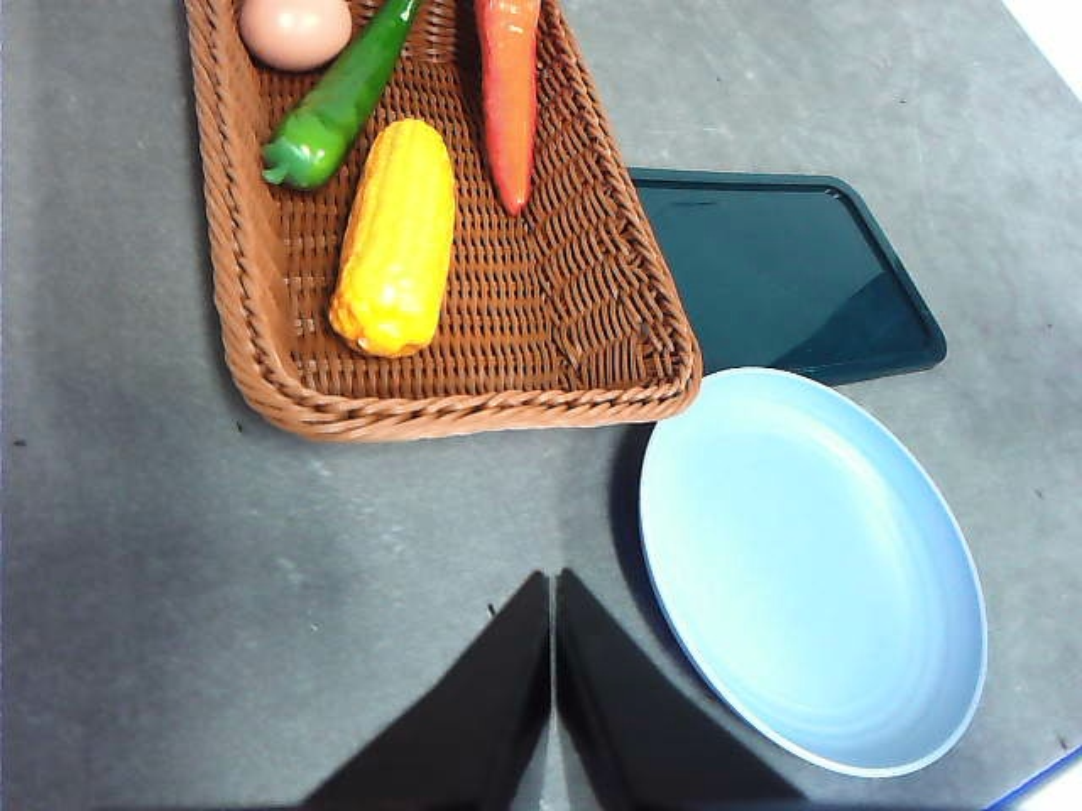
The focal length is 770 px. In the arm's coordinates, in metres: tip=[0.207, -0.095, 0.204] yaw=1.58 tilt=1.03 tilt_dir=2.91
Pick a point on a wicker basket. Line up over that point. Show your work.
Wicker basket: pixel (565, 330)
Spot straight below the gripper: (356, 797)
Gap right in the picture ≈ 0.069 m
Gap up in the picture ≈ 0.211 m
Picture right, in the arm's axes = (cos(yaw), sin(yaw)) = (cos(1.58), sin(1.58)) = (-0.009, 1.000)
Picture up, in the arm's axes = (-sin(yaw), cos(yaw)) = (-1.000, -0.009)
Move = gap right × picture right + gap up × picture up = 0.069 × (-0.009, 1.000) + 0.211 × (-1.000, -0.009) = (-0.212, 0.067) m
Target = tip + move = (0.207, -0.095) + (-0.212, 0.067) = (-0.005, -0.028) m
Distance to move = √((-0.212)² + 0.067²) = 0.222 m
Lined up already (within 0.02 m)? 0.222 ≥ 0.02, so no
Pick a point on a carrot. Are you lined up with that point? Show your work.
Carrot: pixel (504, 29)
Spot straight below the gripper: (356, 797)
Gap right in the picture ≈ 0.012 m
Gap up in the picture ≈ 0.359 m
Picture right, in the arm's axes = (cos(yaw), sin(yaw)) = (cos(1.58), sin(1.58)) = (-0.009, 1.000)
Picture up, in the arm's axes = (-sin(yaw), cos(yaw)) = (-1.000, -0.009)
Move = gap right × picture right + gap up × picture up = 0.012 × (-0.009, 1.000) + 0.359 × (-1.000, -0.009) = (-0.359, 0.009) m
Target = tip + move = (0.207, -0.095) + (-0.359, 0.009) = (-0.152, -0.086) m
Distance to move = √((-0.359)² + 0.009²) = 0.359 m
Lined up (within 0.02 m)? 0.359 ≥ 0.02, so no
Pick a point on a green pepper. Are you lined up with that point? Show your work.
Green pepper: pixel (310, 144)
Spot straight below the gripper: (356, 797)
Gap right in the picture ≈ -0.068 m
Gap up in the picture ≈ 0.252 m
Picture right, in the arm's axes = (cos(yaw), sin(yaw)) = (cos(1.58), sin(1.58)) = (-0.009, 1.000)
Picture up, in the arm's axes = (-sin(yaw), cos(yaw)) = (-1.000, -0.009)
Move = gap right × picture right + gap up × picture up = -0.068 × (-0.009, 1.000) + 0.252 × (-1.000, -0.009) = (-0.251, -0.070) m
Target = tip + move = (0.207, -0.095) + (-0.251, -0.070) = (-0.044, -0.165) m
Distance to move = √((-0.251)² + (-0.070)²) = 0.261 m
Lined up (within 0.02 m)? 0.261 ≥ 0.02, so no
